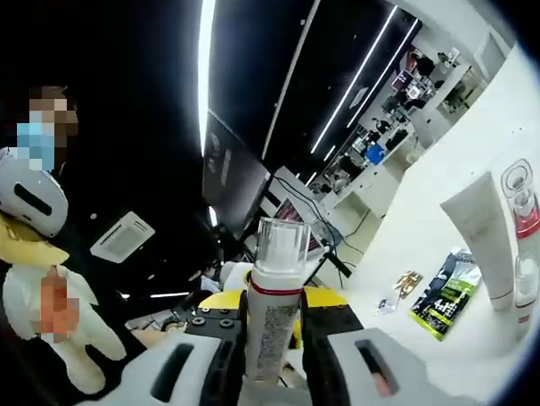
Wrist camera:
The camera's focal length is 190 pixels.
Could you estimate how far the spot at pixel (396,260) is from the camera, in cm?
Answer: The estimated depth of the spot at pixel (396,260) from the camera is 41.9 cm.
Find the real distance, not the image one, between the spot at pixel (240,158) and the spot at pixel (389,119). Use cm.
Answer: The real-world distance between the spot at pixel (240,158) and the spot at pixel (389,119) is approximately 535.0 cm.
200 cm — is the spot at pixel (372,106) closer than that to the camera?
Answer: No
